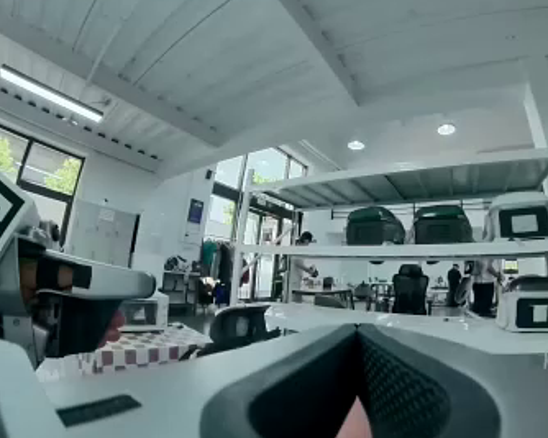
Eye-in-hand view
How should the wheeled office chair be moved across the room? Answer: Roll it slowly, holding the backrest
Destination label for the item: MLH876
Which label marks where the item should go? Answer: MLH876
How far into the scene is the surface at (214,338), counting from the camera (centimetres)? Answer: 104 centimetres
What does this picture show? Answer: A wrist or gripper camera view of a bright, white-walled workshop or office, with dark gripper fingers in front, a metal rack holding bulky items, desks, chairs and people in the background.
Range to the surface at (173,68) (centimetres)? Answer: 209 centimetres
